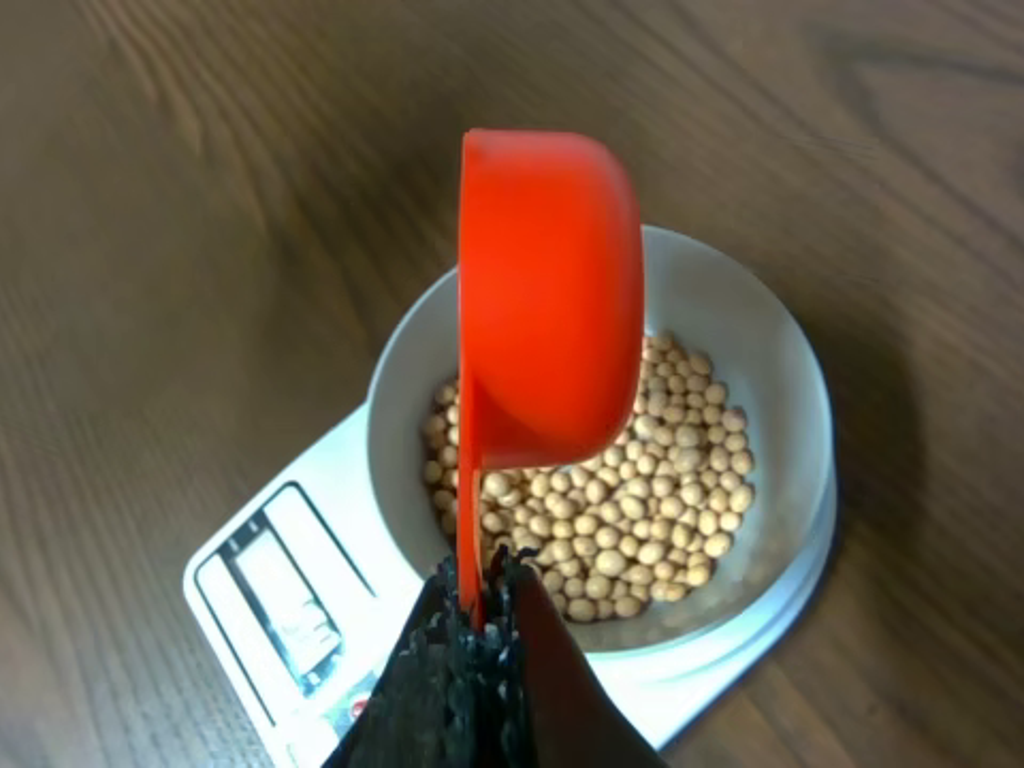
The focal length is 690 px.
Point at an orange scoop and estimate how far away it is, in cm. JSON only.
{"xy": [551, 265], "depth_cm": 10.3}
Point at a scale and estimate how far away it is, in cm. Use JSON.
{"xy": [301, 579], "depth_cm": 24.9}
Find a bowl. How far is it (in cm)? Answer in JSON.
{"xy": [709, 301], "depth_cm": 20.0}
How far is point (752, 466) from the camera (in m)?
0.200
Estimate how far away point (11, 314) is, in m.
0.361
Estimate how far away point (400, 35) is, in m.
0.379
